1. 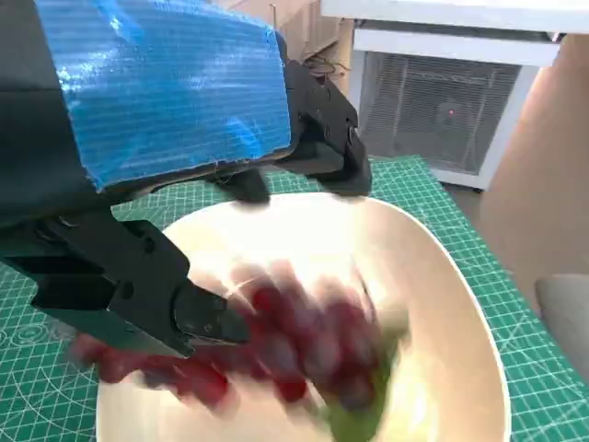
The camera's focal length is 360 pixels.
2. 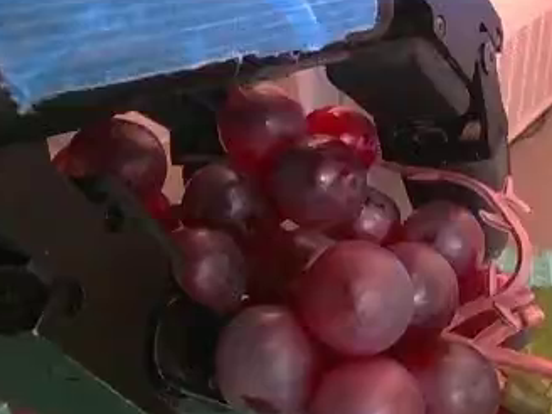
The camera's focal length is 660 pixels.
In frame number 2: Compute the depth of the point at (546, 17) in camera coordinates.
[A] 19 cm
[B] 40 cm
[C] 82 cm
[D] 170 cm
D

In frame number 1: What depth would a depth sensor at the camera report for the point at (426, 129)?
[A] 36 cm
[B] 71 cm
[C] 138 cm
C

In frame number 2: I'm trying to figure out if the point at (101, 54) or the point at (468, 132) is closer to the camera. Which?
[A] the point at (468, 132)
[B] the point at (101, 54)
B

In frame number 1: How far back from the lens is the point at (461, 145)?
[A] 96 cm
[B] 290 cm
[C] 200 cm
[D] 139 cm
D

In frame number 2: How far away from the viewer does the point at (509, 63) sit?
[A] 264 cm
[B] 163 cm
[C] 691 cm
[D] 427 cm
B

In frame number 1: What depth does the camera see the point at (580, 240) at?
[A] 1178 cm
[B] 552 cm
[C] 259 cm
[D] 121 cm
D

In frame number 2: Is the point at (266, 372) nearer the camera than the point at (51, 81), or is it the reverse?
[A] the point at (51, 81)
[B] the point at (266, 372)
A

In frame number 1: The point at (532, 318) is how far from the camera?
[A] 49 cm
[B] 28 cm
B

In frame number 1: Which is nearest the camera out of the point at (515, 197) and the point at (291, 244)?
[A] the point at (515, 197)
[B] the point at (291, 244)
B

